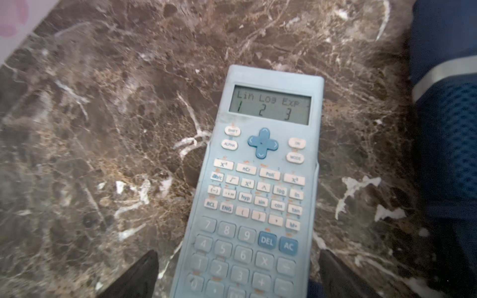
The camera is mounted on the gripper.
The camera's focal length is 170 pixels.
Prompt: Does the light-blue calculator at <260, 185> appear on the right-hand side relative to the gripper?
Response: yes

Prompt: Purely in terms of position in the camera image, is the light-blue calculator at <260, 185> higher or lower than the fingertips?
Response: higher

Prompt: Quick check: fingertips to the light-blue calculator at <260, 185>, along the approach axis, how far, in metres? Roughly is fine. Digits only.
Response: 0.03

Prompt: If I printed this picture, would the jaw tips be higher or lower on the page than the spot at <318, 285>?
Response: higher

